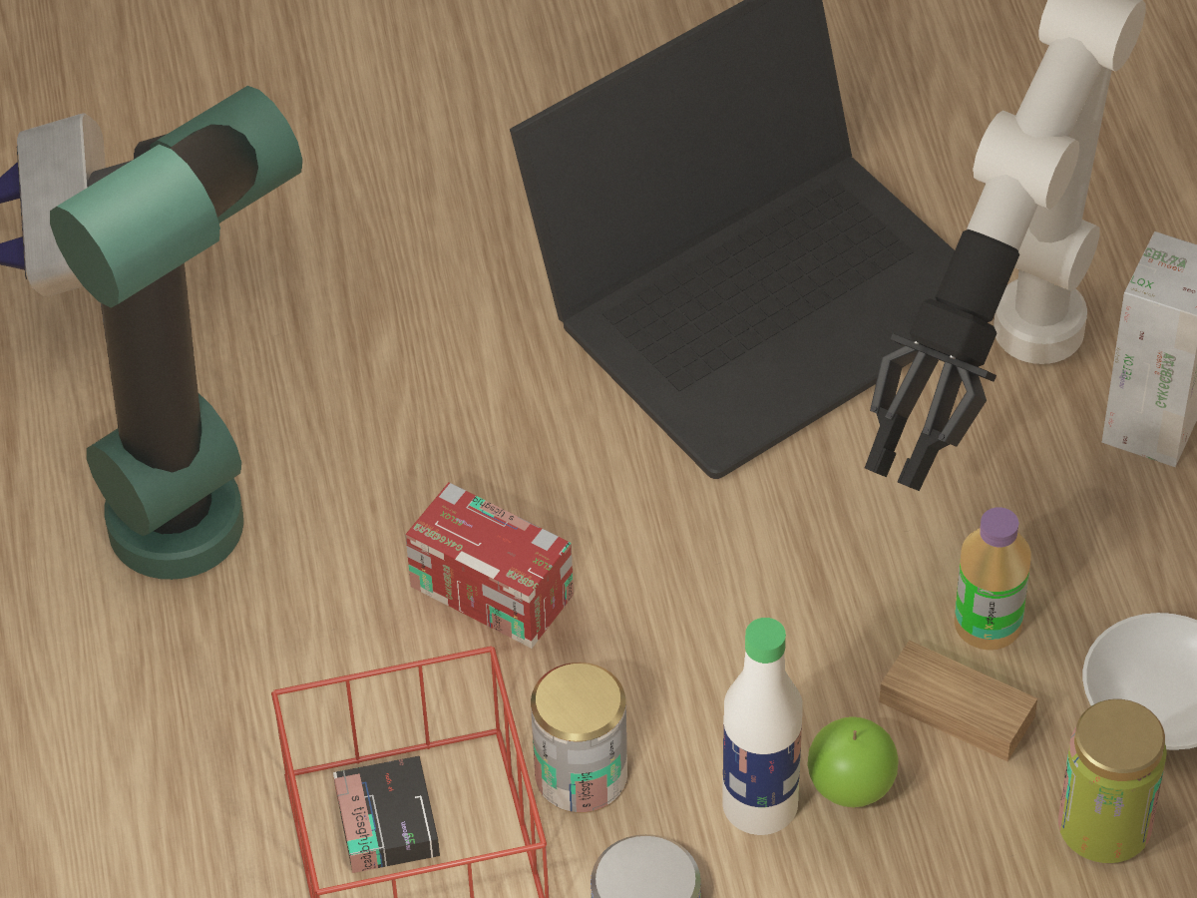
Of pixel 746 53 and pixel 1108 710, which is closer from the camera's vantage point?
pixel 1108 710

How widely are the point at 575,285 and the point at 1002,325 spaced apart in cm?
37.5

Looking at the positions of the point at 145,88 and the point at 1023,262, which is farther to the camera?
the point at 145,88

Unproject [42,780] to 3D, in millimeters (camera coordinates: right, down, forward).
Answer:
(-446, 266, 2808)

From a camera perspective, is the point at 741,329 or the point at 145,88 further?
the point at 145,88

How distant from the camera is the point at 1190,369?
113.49 inches

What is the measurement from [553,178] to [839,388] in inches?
12.08

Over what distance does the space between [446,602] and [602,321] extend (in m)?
0.325

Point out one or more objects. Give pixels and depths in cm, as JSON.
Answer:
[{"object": "block", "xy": [958, 700], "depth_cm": 280.7}, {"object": "bottle", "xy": [762, 735], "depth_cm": 265.5}]

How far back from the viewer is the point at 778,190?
3166mm

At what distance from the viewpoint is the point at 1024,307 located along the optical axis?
9.946 feet

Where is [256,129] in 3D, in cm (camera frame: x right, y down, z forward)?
(-28.4, -26.6, 291.1)

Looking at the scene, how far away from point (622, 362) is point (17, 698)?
0.601 meters

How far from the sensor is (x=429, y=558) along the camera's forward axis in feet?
9.411

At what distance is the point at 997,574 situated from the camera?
2.794 m

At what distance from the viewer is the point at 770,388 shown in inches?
119.33

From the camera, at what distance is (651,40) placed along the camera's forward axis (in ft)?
10.874

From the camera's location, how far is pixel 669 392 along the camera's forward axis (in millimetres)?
3030
